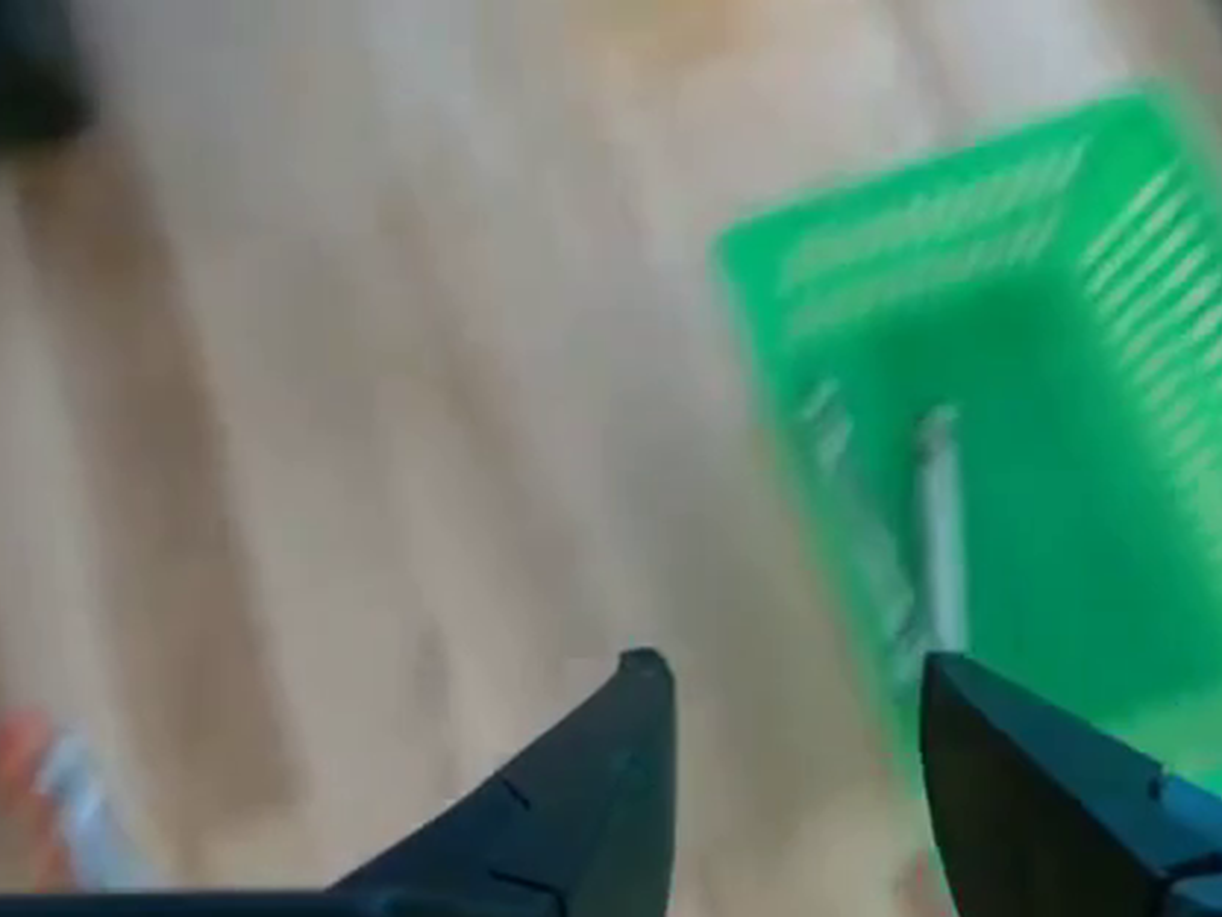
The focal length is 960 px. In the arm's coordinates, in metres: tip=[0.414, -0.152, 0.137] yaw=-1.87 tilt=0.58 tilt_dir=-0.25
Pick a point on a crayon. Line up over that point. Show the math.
Crayon: pixel (941, 530)
Going straight down, the gripper lands at: (783, 717)
Gap right in the picture ~ 0.042 m
Gap up in the picture ~ 0.047 m
Picture right, in the arm's axes = (cos(yaw), sin(yaw)) = (cos(-1.87), sin(-1.87)) = (-0.295, -0.956)
Picture up, in the arm's axes = (-sin(yaw), cos(yaw)) = (0.956, -0.295)
Move = gap right * picture right + gap up * picture up = 0.042 * (-0.295, -0.956) + 0.047 * (0.956, -0.295) = (0.033, -0.054) m
Goal = tip + move = (0.414, -0.152) + (0.033, -0.054) = (0.447, -0.206) m
Distance to move = sqrt(0.033**2 + (-0.054)**2) = 0.063 m
Lined up already (within 0.02 m)? 0.063 >= 0.02, so no
